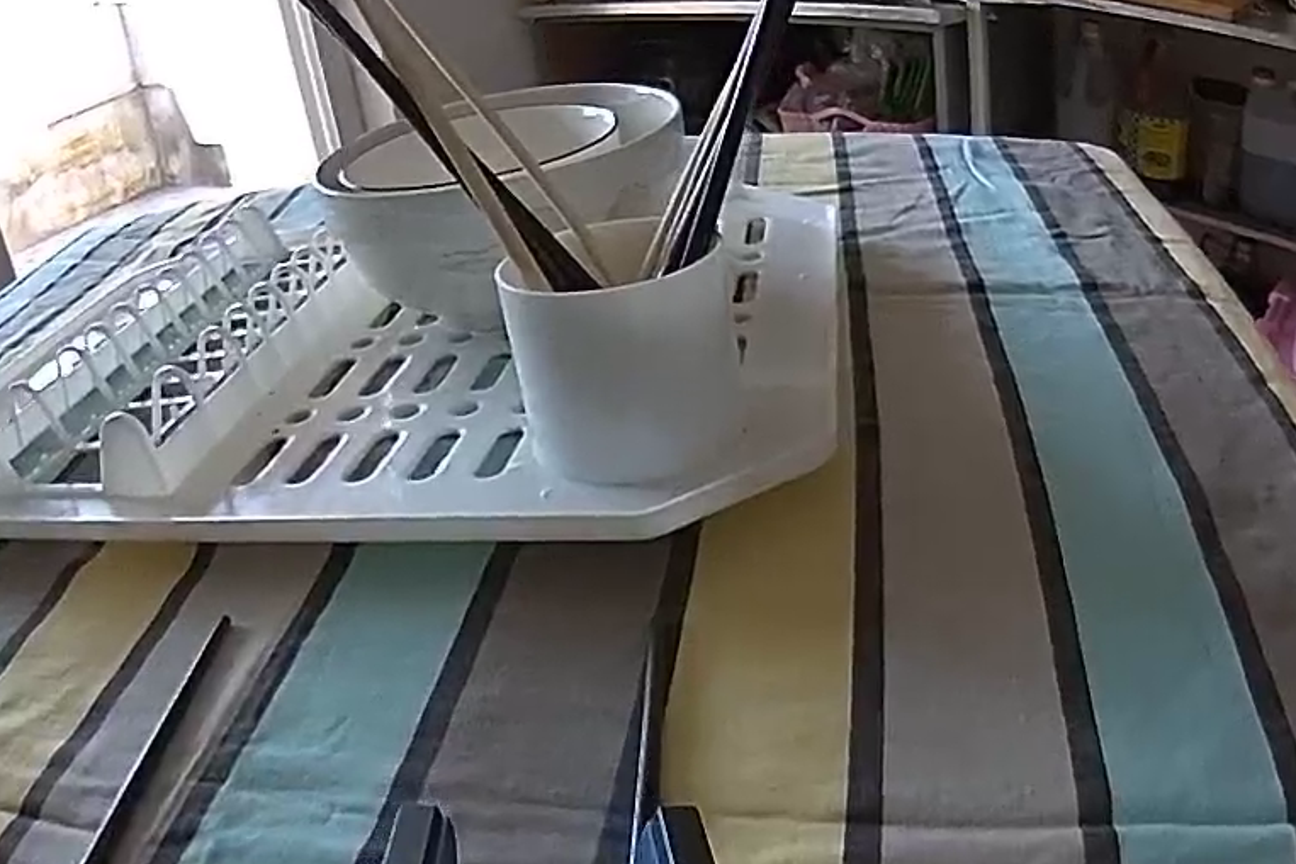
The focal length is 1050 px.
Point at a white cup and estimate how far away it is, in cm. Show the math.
Location: (634, 370)
Opposite edges: (519, 378), (737, 358)
Size in the image = √((737 - 519)² + (378 - 358)²) = 219 px
True size ≈ 6.3 cm
Distance = focal length · true size / size in the image = 1050 · 6.3 / 219 = 30.2 cm
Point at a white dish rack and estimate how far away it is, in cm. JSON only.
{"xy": [238, 386], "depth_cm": 39.5}
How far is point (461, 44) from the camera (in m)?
1.468
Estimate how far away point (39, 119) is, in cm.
206.9
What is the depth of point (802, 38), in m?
1.385
